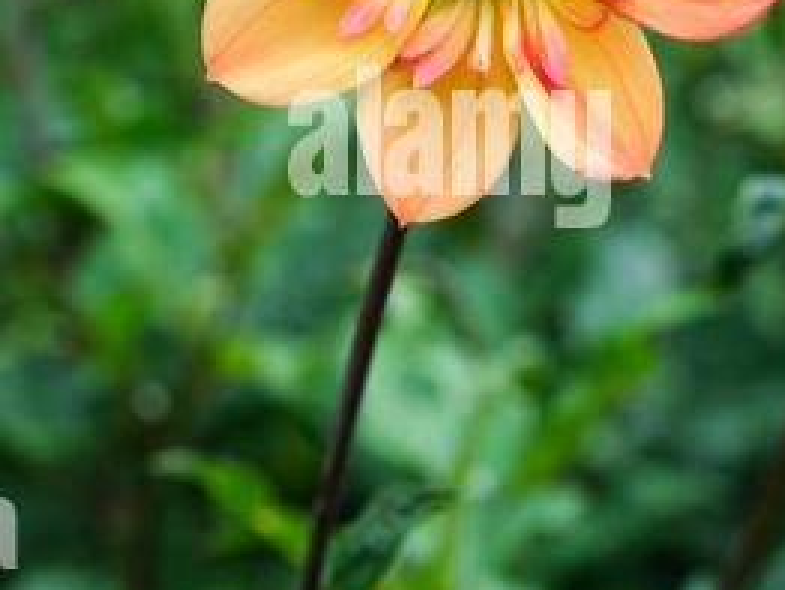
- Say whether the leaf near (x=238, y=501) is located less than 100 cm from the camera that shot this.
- Yes
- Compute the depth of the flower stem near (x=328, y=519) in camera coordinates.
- 41.2 cm
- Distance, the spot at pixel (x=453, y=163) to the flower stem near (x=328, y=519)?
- 6.1 cm
